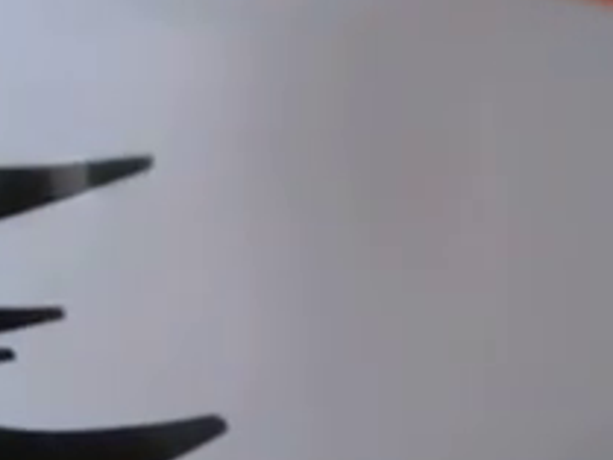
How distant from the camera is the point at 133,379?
0.065m

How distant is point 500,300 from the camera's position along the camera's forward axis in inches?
2.52

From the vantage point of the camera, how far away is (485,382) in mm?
66

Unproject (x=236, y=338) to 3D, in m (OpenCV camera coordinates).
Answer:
(-0.005, 0.007, 0.063)

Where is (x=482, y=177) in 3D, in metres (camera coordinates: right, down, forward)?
(0.010, -0.003, 0.061)

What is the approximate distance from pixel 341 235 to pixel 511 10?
0.054ft

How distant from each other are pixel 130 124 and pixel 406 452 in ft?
0.095

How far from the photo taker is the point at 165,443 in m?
0.066

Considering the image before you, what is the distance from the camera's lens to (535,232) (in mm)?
63

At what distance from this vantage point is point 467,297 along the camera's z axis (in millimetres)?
63

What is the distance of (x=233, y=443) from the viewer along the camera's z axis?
2.59 inches

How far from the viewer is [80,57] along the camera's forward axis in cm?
5.9

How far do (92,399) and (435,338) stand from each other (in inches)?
0.94

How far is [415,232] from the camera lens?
61 mm

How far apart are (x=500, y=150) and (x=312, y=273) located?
14mm

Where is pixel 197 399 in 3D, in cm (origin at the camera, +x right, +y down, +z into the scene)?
(-0.8, 1.2, 6.5)

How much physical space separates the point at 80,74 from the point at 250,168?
0.039 feet
